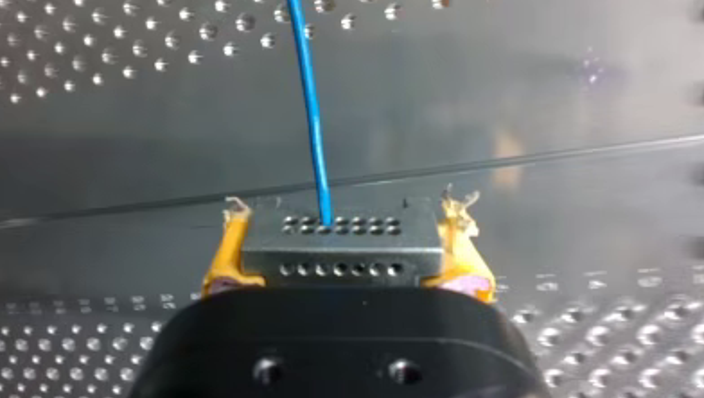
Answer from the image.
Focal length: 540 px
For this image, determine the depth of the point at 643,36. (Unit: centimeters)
20.6 centimeters.
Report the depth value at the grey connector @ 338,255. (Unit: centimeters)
11.1 centimeters.
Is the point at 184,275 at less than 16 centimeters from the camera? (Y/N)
N.
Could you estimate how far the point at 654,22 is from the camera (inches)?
8.0 inches.
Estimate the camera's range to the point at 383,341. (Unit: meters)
0.075 meters.
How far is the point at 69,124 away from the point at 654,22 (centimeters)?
28.5 centimeters.
